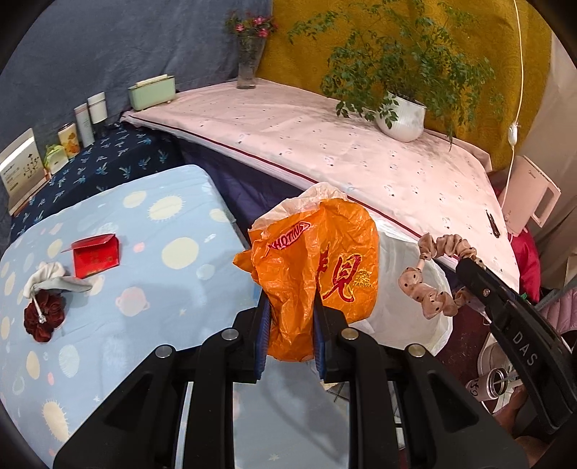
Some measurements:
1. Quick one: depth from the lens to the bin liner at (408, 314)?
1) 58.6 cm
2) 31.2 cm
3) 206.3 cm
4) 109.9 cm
2
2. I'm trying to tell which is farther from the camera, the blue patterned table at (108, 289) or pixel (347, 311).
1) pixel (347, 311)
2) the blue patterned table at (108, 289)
2
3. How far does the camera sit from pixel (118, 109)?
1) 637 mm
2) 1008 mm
1
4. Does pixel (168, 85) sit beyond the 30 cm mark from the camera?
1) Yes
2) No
1
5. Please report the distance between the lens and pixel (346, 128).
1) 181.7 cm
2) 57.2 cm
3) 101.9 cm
2
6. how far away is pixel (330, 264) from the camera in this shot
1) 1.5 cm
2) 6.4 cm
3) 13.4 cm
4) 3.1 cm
3
